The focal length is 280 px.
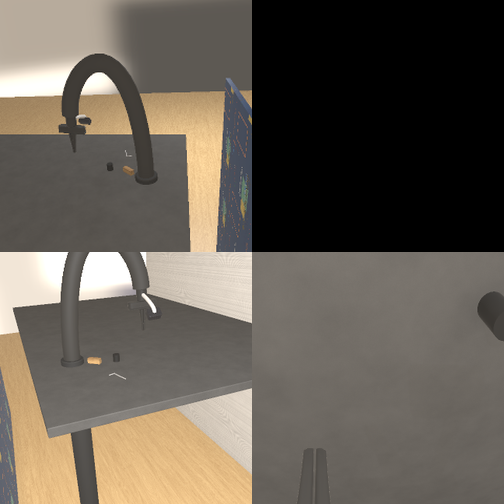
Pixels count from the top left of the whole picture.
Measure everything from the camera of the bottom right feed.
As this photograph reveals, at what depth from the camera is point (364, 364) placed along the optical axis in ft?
0.74

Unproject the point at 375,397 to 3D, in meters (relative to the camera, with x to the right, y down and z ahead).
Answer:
(-0.002, 0.017, 0.252)

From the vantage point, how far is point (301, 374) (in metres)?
0.23

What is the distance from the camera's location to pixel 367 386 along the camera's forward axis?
0.794 ft

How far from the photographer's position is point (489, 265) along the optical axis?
18.2cm

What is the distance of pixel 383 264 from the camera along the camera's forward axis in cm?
17.4

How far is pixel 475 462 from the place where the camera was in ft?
1.17

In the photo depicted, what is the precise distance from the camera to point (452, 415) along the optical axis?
28.3 centimetres

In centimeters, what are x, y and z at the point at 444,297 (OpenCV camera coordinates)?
(5.0, -5.8, 19.5)

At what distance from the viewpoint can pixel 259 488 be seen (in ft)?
1.16
